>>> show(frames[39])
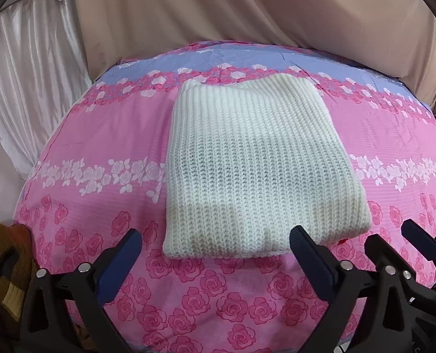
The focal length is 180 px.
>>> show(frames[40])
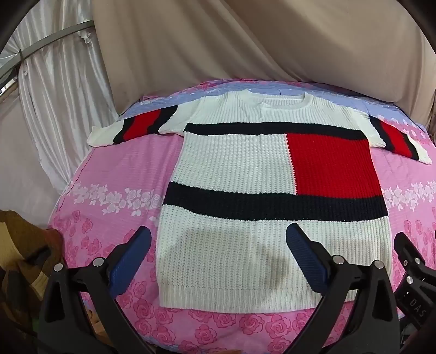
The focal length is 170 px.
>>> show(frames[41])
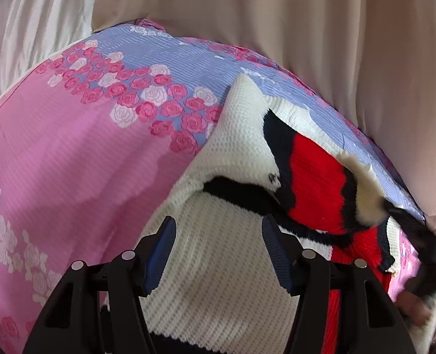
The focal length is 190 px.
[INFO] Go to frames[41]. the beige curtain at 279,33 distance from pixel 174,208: 16.5 inches
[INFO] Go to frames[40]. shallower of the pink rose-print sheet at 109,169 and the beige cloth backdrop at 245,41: the pink rose-print sheet
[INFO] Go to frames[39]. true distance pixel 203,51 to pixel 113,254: 21.6 inches
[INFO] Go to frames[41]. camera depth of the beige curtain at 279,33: 12.3 inches
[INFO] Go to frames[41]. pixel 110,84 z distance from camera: 8.1 inches
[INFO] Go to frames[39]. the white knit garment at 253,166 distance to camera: 6.8 inches
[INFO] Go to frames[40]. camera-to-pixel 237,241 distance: 8.6 inches
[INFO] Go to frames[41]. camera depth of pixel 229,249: 6.5 inches
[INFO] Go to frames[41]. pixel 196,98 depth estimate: 9.5 inches
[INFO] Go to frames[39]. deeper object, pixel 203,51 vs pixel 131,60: pixel 131,60
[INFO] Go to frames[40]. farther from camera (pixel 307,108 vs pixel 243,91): pixel 243,91
